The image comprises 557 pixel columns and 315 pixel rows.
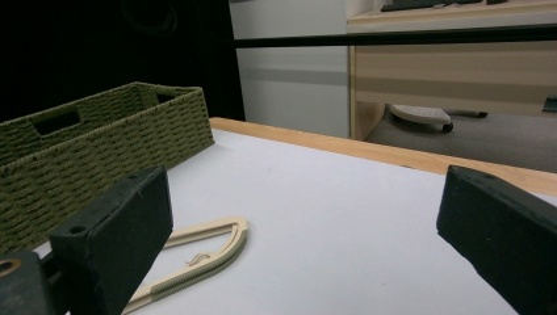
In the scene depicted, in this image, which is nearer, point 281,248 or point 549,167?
point 281,248

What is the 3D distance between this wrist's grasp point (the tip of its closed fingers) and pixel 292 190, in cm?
32.3

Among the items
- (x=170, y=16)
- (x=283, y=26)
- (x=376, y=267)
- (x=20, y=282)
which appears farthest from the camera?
(x=283, y=26)

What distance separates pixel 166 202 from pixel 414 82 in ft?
4.908

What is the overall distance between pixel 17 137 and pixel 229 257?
527 mm

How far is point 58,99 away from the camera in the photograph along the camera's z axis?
963mm

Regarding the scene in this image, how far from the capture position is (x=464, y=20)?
1072mm

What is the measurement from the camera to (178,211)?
424 millimetres

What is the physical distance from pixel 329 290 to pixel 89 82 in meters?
1.128

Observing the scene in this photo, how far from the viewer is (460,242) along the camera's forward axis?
0.086 meters

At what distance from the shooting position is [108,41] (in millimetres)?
1060

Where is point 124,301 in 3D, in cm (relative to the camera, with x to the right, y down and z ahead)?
(-3.8, 3.5, 6.9)

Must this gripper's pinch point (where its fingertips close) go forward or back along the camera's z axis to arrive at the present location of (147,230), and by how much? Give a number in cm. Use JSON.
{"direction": "back", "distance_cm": 3.3}

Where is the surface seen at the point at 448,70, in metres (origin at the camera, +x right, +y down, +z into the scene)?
(0.757, -0.387, 1.258)

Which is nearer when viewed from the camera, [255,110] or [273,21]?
[273,21]

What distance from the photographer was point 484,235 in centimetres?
7.7

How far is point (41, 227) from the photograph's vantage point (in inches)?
15.40

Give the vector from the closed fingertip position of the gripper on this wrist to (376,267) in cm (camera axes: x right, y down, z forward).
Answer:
(9.3, 10.8, 18.3)

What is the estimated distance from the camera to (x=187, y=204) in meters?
0.436

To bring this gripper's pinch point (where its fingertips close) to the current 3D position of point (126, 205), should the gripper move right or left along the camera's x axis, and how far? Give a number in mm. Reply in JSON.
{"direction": "left", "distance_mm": 46}

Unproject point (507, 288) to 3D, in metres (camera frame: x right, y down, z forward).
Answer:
(0.058, 0.033, 0.072)

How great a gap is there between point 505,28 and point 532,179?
69.8 cm

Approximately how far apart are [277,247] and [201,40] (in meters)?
1.292

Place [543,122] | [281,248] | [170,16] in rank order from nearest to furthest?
[281,248], [170,16], [543,122]

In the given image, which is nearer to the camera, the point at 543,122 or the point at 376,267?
the point at 376,267

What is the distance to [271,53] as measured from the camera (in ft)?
5.423

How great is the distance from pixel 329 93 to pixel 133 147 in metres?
1.284
